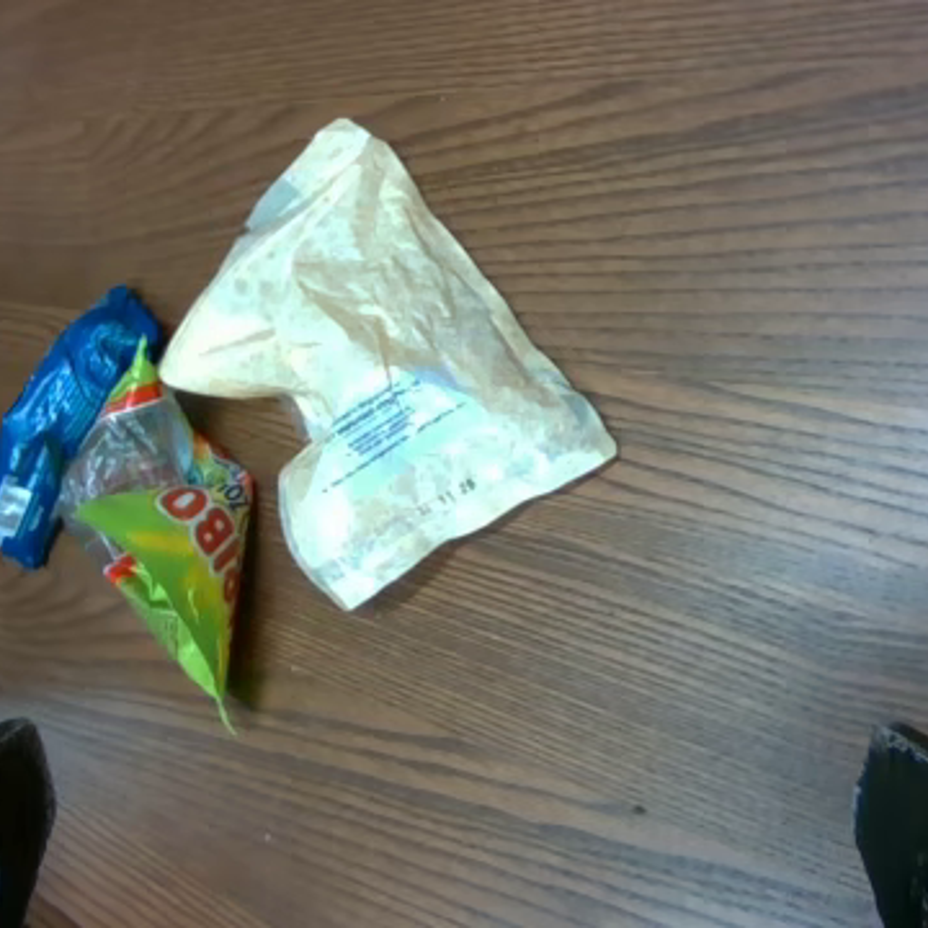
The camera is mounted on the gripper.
- Would the blue packet remain out ahead of the end effector after it moves 20 cm forward? Yes or no?
- Yes
- Robot, is the snack bag @ x=155, y=491 under 43 cm from your finger tips? Yes or no?
- Yes
- need to line the fingers up with the blue packet, which way, left or right?
- Left
